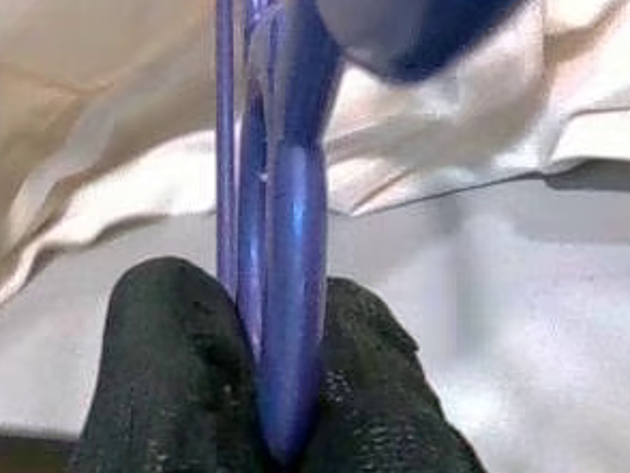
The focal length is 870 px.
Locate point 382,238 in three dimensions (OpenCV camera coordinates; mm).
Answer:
(17, 1, 228)

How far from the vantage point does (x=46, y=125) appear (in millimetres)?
263

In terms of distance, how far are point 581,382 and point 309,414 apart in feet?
0.395

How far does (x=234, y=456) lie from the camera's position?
62 mm

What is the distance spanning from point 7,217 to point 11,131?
3.4 cm

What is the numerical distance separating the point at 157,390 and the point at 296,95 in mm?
25

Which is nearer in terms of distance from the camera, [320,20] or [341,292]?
[320,20]

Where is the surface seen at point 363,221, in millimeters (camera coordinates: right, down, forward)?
(13, -4, 236)

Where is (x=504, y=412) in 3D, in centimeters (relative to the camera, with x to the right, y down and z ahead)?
(3.7, 3.5, 17.7)

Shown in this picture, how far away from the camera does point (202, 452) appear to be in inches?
2.37

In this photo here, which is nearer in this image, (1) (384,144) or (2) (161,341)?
(2) (161,341)

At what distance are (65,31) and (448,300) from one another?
0.126 meters

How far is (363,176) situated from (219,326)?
0.168 metres

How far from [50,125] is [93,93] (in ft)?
0.059

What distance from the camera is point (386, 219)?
23.3 cm

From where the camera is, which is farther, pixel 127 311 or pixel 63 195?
pixel 63 195

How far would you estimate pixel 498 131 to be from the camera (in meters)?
0.213

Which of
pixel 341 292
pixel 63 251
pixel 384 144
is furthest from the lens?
pixel 63 251

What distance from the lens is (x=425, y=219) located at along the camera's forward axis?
227mm

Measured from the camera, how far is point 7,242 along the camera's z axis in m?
0.279

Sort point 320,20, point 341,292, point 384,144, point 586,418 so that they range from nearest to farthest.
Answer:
1. point 320,20
2. point 341,292
3. point 586,418
4. point 384,144

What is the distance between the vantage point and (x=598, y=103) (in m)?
0.201

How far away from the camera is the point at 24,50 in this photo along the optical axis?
23.3 centimetres
